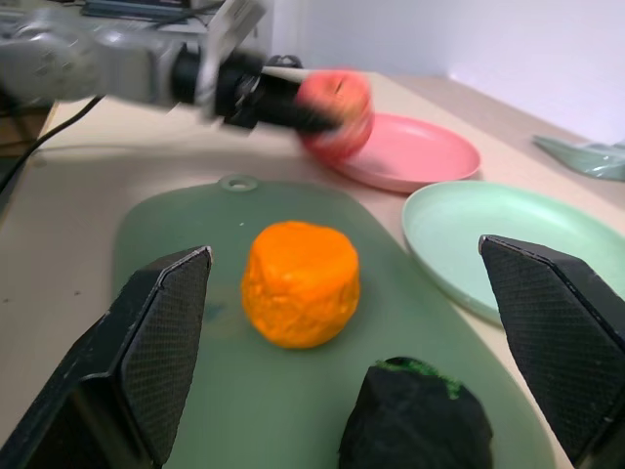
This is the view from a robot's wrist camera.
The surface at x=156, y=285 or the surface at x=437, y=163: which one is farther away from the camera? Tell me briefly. The surface at x=437, y=163 lies farther out.
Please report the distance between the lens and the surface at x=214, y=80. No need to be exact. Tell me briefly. It's roughly 291 mm from the lens.
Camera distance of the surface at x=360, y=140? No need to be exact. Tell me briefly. It's 334 mm away.
